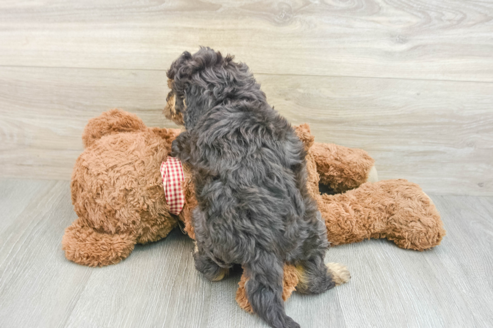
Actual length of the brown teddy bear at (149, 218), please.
approximately 0.470 meters

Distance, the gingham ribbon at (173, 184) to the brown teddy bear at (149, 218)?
approximately 0.057 meters

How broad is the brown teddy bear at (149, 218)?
approximately 0.239 meters

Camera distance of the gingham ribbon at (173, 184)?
approximately 0.482 meters

